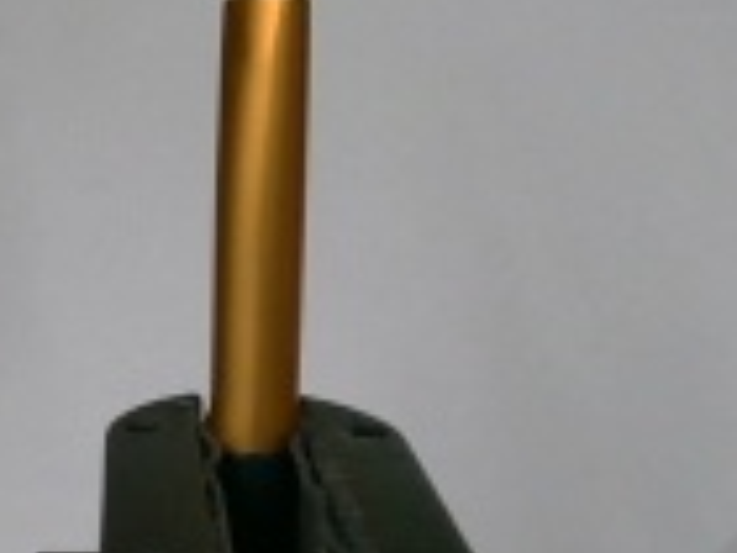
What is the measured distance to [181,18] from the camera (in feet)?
1.23

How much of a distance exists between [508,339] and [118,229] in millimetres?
111

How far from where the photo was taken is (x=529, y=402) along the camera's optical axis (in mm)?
303

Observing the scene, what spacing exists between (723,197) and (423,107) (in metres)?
0.09

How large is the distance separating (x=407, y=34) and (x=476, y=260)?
8.9cm

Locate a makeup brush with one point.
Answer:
[260,171]

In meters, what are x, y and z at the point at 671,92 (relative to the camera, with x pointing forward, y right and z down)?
(0.373, 0.087, -0.053)

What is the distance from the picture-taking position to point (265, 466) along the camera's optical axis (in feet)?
0.30

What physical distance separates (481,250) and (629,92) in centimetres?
7.7

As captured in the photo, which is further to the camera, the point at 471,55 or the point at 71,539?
the point at 471,55

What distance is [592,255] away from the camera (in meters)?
0.33

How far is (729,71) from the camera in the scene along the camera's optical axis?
0.38 m

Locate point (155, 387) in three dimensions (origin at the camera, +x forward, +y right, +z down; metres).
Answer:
(0.293, -0.055, 0.029)

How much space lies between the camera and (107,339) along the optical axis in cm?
30.1

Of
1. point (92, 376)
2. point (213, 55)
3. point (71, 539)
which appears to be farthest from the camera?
point (213, 55)

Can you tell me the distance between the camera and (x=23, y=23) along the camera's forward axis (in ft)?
1.21

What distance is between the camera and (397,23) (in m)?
0.38
